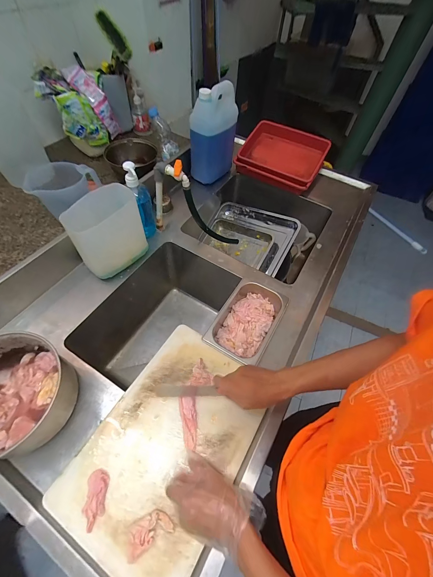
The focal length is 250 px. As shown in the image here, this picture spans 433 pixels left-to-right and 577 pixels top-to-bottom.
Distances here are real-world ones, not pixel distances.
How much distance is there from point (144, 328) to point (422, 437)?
2.852ft

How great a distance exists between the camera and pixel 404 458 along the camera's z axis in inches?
9.18

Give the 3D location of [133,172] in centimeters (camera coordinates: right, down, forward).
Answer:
(-22.7, -31.8, 67.3)

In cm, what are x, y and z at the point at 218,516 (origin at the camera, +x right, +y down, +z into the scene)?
(0.2, 35.3, 38.0)

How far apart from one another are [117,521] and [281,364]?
0.461m

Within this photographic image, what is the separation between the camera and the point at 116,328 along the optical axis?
0.926 metres

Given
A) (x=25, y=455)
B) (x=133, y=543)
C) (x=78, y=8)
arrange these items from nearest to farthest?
(x=133, y=543) < (x=25, y=455) < (x=78, y=8)

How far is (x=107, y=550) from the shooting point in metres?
0.432

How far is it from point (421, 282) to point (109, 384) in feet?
7.455

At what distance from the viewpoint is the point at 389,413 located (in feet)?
0.965

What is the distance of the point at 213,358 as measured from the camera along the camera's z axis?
0.628 metres

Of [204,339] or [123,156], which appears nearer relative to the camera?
[204,339]

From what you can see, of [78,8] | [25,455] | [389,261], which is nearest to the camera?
[25,455]

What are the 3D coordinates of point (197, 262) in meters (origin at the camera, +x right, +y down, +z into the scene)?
(-0.067, -0.093, 0.871)

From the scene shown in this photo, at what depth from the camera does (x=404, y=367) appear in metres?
0.286

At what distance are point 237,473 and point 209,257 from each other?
1.926 feet

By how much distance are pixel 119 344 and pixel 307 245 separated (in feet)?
2.931

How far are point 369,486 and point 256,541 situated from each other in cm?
20.2

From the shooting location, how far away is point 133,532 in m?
0.442

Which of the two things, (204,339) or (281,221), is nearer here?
(204,339)

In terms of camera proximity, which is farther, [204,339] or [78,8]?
[78,8]

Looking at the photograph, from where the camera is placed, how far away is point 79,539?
0.442 metres

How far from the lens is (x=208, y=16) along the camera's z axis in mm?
1234
